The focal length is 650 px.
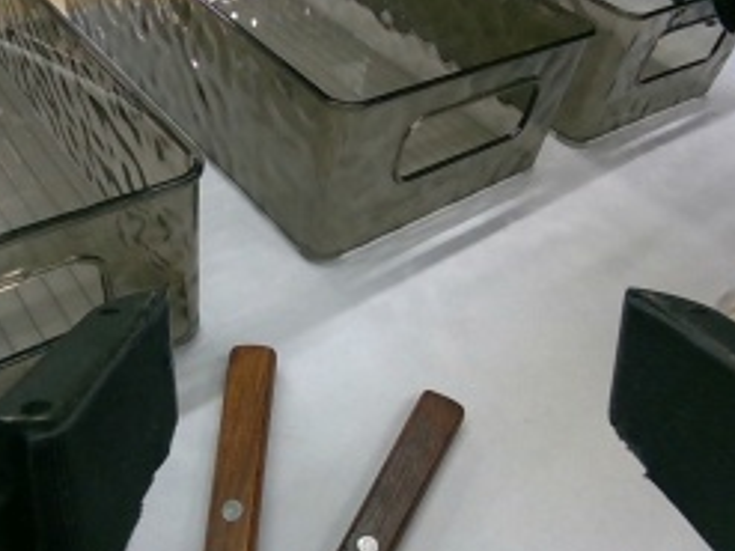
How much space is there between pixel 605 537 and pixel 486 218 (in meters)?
0.153

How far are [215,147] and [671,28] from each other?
0.800 feet

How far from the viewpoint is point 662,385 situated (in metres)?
0.088

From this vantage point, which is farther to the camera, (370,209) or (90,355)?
(370,209)

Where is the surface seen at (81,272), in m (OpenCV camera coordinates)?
(-0.109, -0.001, 0.242)

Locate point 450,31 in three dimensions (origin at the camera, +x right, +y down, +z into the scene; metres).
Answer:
(0.045, -0.134, 0.358)

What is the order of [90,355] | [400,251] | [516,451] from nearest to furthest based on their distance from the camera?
[90,355] → [516,451] → [400,251]

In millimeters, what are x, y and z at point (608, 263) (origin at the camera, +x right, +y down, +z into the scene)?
(111, -5, 302)

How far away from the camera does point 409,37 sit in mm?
383

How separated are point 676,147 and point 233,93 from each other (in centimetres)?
26.6

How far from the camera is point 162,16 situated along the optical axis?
0.288m

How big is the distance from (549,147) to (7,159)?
27.4 centimetres

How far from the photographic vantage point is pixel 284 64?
0.756 ft

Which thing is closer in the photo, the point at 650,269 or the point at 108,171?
the point at 108,171

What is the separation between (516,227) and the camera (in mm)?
310

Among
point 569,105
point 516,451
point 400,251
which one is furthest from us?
point 569,105

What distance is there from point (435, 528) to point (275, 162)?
5.89 inches

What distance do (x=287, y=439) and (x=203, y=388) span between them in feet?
0.113

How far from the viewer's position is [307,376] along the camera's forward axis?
23.0 cm

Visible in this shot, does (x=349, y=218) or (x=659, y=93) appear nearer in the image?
(x=349, y=218)

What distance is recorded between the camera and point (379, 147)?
241 mm

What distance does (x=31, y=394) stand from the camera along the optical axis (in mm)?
68

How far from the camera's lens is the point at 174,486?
194 mm
